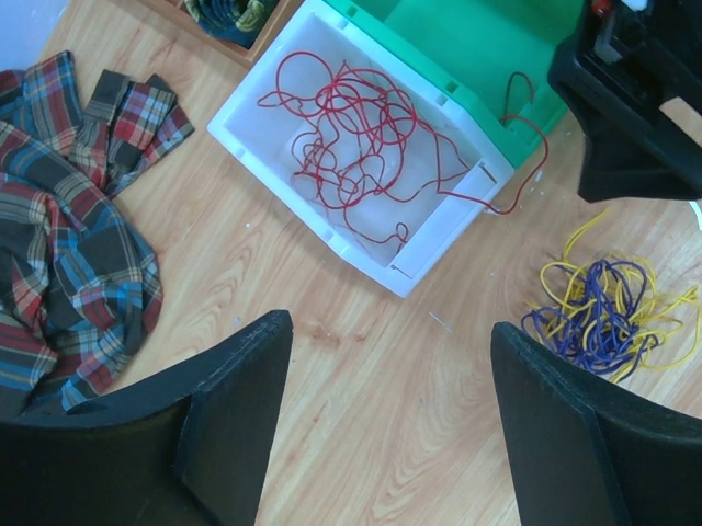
Measured against the plaid cloth at pixel (18,252), does the white bin at pixel (248,137) sit left or right in the frame?
right
For the white bin at pixel (248,137) to reach the plaid cloth at pixel (18,252), which vertical direction in the image does it need to move?
down
